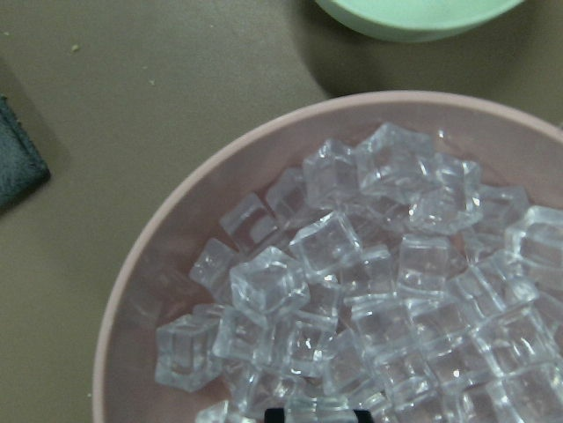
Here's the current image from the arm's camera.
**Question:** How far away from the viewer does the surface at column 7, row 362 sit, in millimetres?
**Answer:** 237 millimetres.

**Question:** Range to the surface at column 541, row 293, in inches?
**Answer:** 6.3 inches.

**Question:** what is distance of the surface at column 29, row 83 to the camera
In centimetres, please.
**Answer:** 23.7 centimetres.

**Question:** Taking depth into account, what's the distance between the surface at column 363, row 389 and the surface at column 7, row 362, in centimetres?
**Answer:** 20.6 centimetres.

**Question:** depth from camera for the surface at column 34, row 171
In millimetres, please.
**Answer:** 228 millimetres.

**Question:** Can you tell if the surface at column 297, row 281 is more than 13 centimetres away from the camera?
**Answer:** Yes.

